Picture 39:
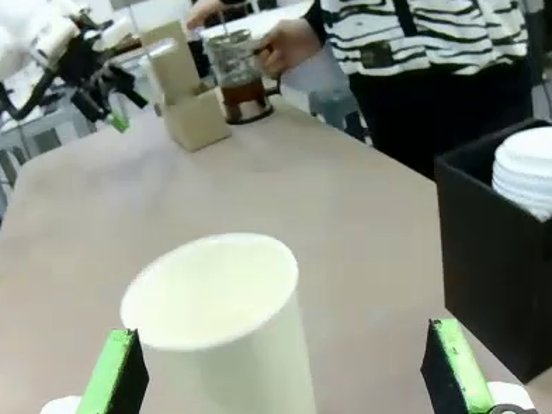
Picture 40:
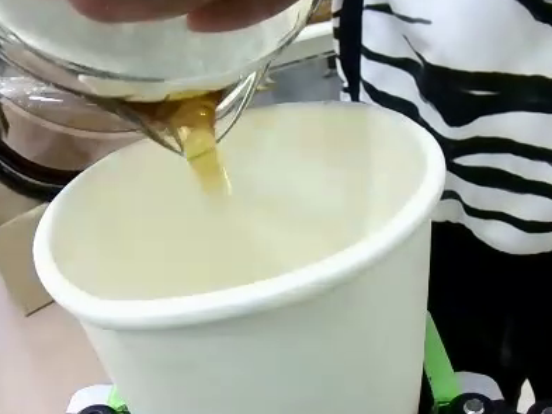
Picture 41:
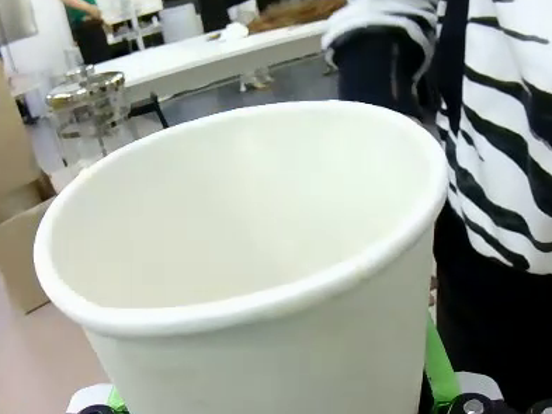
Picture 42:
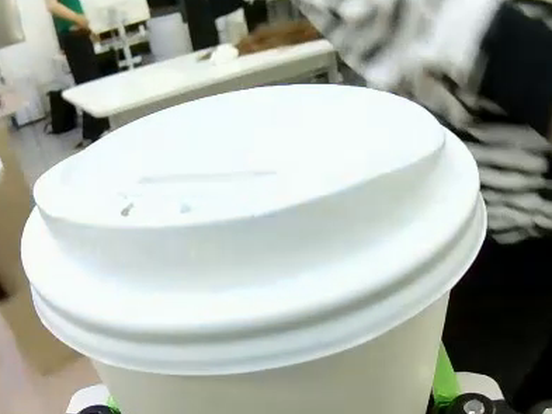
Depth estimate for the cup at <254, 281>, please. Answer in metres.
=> 0.065
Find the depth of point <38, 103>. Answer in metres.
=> 5.289
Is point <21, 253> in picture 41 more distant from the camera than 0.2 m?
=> Yep
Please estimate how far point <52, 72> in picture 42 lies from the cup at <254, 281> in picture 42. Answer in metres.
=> 6.438
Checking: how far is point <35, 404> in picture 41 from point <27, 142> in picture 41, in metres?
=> 0.275
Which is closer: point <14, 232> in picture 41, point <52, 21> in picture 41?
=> point <14, 232> in picture 41
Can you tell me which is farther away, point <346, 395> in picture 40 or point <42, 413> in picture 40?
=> point <42, 413> in picture 40
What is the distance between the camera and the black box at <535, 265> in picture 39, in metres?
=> 0.272
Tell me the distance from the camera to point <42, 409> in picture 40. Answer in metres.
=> 0.327
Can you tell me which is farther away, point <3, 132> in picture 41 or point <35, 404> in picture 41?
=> point <3, 132> in picture 41
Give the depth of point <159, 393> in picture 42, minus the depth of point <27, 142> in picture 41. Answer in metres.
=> -0.408
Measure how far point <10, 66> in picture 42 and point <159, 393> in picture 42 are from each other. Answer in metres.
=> 6.384
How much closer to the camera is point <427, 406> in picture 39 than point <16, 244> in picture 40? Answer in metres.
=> 0.083
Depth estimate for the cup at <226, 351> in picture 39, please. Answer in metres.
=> 0.211
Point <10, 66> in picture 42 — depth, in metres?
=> 5.374
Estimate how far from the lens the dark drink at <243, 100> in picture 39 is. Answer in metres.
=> 0.970
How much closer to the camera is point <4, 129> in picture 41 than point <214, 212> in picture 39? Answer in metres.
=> 0.218
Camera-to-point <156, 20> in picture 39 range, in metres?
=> 6.280
